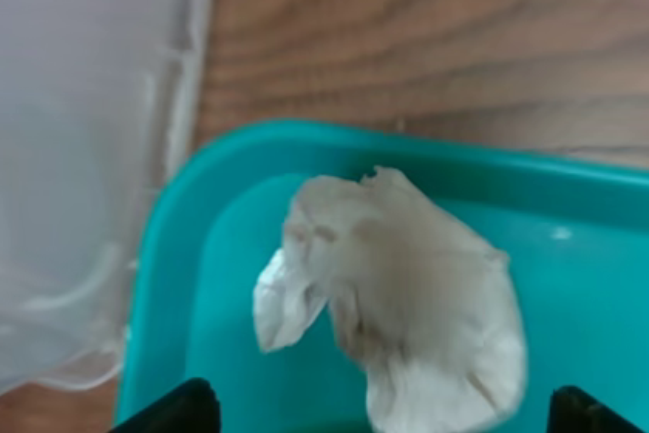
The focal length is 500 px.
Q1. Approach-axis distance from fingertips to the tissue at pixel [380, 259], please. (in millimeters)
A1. 22mm

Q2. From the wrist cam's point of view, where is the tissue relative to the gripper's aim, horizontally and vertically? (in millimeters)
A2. right by 0mm, then up by 20mm

